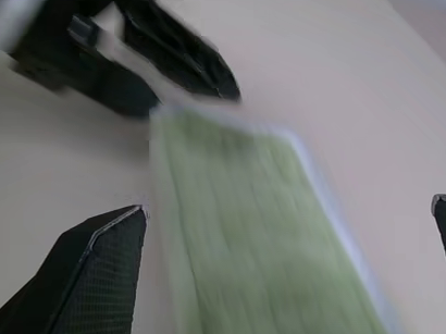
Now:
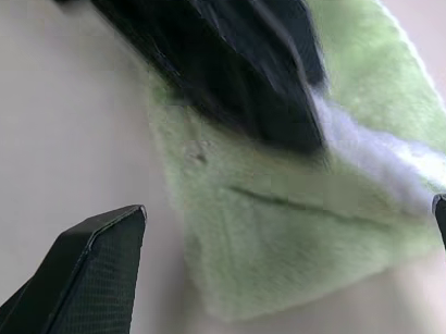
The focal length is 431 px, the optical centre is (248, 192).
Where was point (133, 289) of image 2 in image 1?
on the gripper
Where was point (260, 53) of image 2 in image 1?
moved
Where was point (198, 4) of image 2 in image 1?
moved
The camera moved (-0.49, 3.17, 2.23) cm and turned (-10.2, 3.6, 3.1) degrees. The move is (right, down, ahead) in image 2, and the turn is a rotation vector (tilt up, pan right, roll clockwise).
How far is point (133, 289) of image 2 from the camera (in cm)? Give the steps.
In image 1: it moves with the camera, so can't triangulate
Depth ≈ 9.1 cm
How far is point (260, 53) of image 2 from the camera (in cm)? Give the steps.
In image 1: it moved, so can't triangulate
Depth ≈ 9.2 cm
